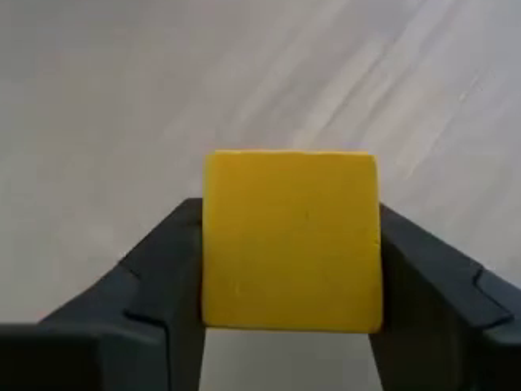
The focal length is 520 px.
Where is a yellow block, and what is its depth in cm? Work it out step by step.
Pixel: (290, 233)
Edge pixels: (292, 152), (292, 329)
Size in the image = 329 - 152 = 177 px
Physical size ≈ 2.8 cm
Distance = focal length · physical size / size in the image = 520 · 2.8 / 177 = 8.2 cm
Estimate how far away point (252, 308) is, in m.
0.082
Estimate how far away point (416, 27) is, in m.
0.164
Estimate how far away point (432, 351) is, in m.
0.069
